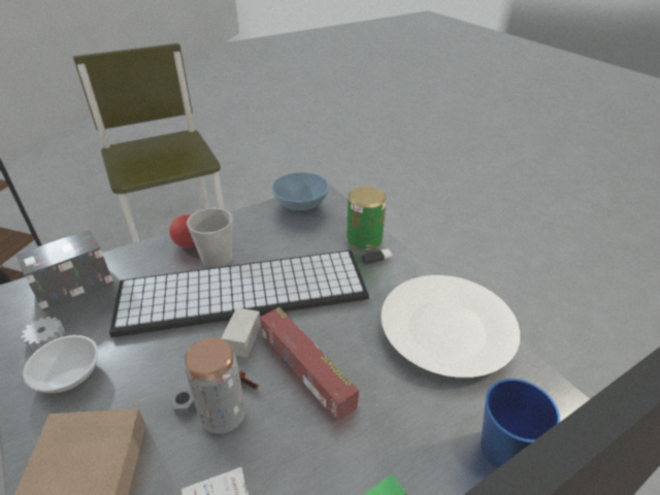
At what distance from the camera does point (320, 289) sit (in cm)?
83.7

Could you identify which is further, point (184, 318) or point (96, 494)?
point (184, 318)

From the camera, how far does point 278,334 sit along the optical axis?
0.720 metres

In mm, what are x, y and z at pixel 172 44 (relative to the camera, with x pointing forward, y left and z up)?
(2000, 666, 858)

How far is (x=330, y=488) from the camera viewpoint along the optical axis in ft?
1.912

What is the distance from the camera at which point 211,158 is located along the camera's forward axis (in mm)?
2028

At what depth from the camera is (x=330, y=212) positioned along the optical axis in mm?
1053

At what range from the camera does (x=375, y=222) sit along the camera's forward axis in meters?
0.906

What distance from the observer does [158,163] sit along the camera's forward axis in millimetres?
1991

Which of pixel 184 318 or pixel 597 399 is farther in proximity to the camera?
pixel 184 318

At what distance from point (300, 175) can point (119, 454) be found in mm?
703

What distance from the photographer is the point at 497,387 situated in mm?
595

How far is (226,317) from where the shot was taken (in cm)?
79.2

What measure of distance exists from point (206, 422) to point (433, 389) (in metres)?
0.324

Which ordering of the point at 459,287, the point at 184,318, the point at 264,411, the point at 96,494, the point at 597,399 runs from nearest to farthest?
the point at 597,399, the point at 96,494, the point at 264,411, the point at 184,318, the point at 459,287

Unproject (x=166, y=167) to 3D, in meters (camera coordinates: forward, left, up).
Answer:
(1.963, 0.680, 0.332)

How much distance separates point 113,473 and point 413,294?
520 mm

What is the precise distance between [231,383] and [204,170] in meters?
1.504

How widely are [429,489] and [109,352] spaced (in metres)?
0.516

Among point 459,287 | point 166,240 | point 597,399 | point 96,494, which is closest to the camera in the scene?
point 597,399

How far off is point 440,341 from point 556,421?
229mm

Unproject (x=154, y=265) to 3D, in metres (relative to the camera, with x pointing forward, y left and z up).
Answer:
(0.910, 0.339, -0.035)

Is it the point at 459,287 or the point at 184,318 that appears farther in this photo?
the point at 459,287
